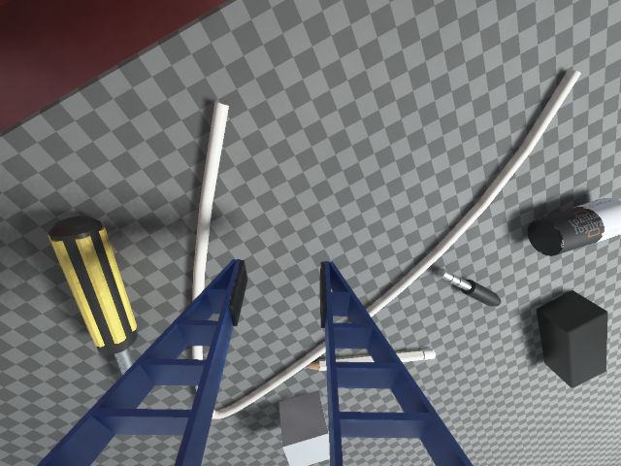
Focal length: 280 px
### I'd like the distance from the camera to the pencil at [403, 355]. Round it.
0.22 m

### Tell me which of pixel [388, 31] and the block at [573, 338] is more distant from the lens.
The block at [573, 338]

### Depth of the plug at [472, 288] from the viewer? Round it.
0.20 m

### I want to know how far the battery at [575, 226] is from the block at [573, 338]. Round it.
0.10 m

### Of the battery at [575, 226] and the cube at [304, 430], which one is farther from the camera?
The cube

